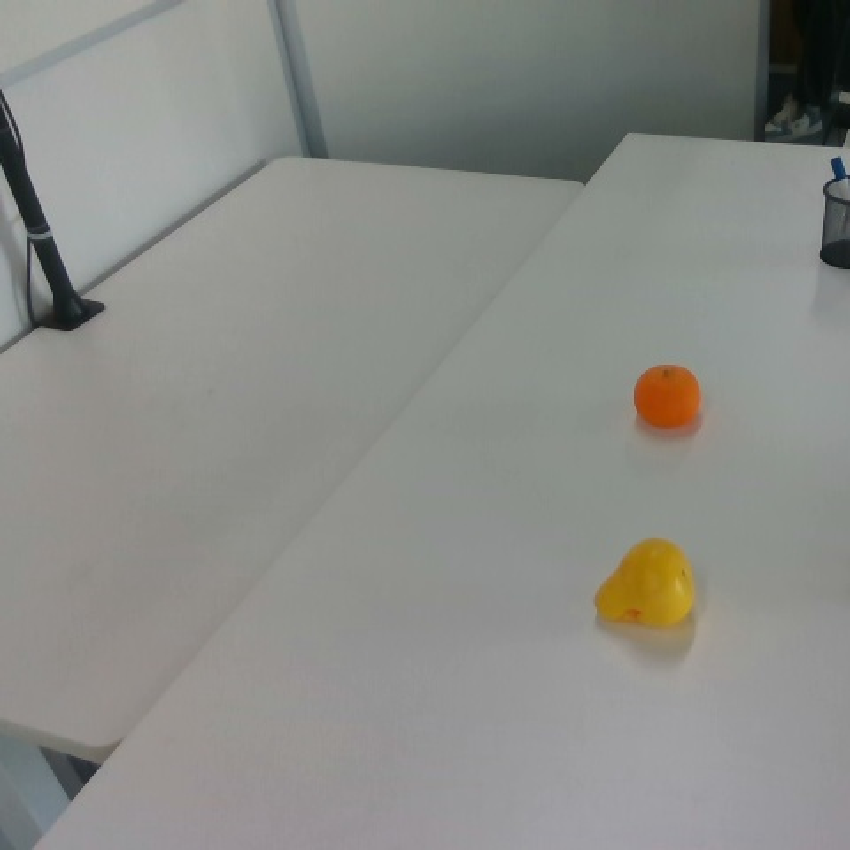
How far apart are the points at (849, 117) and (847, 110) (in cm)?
0.7
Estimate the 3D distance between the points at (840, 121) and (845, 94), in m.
0.03
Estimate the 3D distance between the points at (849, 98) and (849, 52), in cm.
5.1
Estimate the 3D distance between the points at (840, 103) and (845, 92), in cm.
1.1
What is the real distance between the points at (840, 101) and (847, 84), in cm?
3.6
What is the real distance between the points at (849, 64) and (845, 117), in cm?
4.7
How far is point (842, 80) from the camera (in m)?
0.97
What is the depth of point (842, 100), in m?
1.00
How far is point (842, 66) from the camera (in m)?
0.97
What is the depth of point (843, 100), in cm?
100.0
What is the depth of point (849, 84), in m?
0.97
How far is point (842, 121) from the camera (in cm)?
101.3
